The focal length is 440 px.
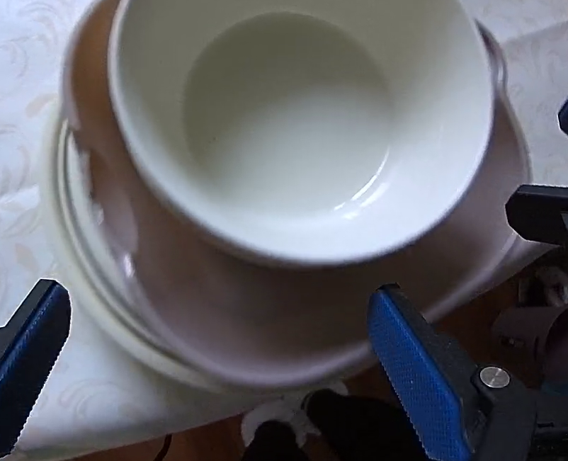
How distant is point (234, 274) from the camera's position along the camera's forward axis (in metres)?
0.136

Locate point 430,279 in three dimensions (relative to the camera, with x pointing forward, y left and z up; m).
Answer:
(0.143, -0.050, -0.017)

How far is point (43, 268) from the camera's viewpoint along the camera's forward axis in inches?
7.41

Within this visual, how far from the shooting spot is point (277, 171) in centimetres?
15.8

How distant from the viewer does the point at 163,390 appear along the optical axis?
195mm

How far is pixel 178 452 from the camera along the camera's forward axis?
33.88 inches

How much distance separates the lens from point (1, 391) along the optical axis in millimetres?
66

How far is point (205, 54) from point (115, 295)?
0.099 meters

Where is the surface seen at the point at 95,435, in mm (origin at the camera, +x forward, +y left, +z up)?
(189, 90, -107)

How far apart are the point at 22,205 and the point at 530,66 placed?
1.072 feet

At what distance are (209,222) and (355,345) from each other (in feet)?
0.198

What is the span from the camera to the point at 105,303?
0.164m

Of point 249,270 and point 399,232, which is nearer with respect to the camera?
point 399,232

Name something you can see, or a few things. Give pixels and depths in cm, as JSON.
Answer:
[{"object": "white bowl", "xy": [302, 85], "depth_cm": 16.1}, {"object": "cream plate", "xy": [71, 204], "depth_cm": 15.7}, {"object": "pale pink wavy plate", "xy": [220, 326], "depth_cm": 12.7}]

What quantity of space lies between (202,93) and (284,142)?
0.036 m

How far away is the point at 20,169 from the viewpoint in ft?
0.622

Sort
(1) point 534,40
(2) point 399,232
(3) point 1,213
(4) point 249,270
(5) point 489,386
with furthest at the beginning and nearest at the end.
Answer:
(1) point 534,40, (3) point 1,213, (4) point 249,270, (2) point 399,232, (5) point 489,386

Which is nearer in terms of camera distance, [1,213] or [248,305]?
[248,305]
